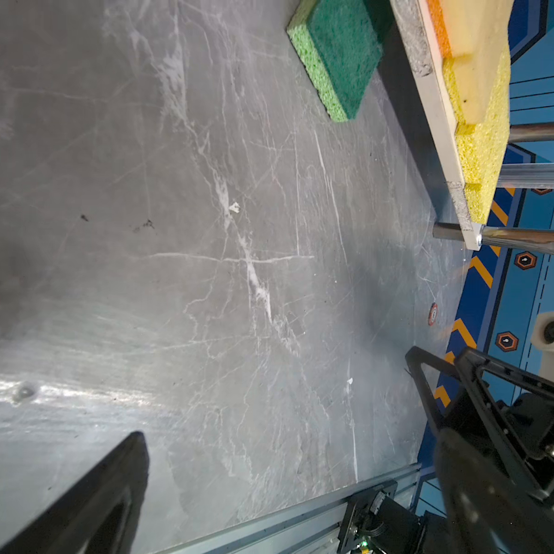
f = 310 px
Operator: For alignment with the sponge seen at (336, 29), what lateral step should the arm take (mm)?
Robot: Right 31 mm
Operator: What is the depth gap between the gripper fingertips and the sponge seen at (336, 29), along the approach direction only (mm)?
Robot: 181 mm
